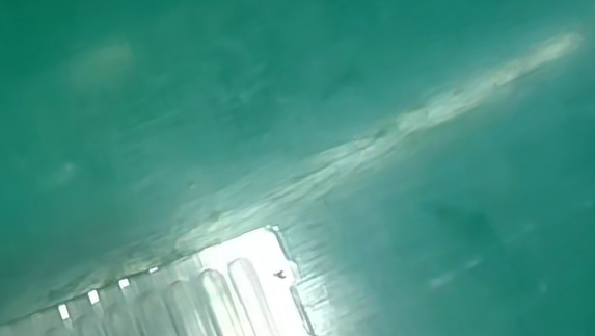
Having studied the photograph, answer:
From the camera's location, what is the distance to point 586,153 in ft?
1.04

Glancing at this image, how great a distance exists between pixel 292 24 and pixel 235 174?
6.7 centimetres

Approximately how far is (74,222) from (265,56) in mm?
101

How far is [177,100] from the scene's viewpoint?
0.917ft

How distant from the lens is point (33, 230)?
254 millimetres

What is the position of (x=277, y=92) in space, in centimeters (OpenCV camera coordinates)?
(-0.9, -3.0, 28.9)

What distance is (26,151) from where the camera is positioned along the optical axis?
0.26 m

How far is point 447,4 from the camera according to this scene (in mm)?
317

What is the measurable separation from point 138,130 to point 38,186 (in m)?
0.04

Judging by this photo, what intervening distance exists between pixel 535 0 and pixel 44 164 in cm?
21.0

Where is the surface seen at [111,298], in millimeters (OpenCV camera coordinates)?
(-67, 47, 246)

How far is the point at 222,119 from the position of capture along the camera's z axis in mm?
281

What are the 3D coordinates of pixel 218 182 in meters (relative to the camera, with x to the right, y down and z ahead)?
(-0.031, 0.006, 0.274)

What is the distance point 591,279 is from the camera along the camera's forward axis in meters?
0.31

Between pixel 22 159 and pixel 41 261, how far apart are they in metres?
0.04

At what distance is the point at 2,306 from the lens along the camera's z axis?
243 millimetres

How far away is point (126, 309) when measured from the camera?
24.5cm
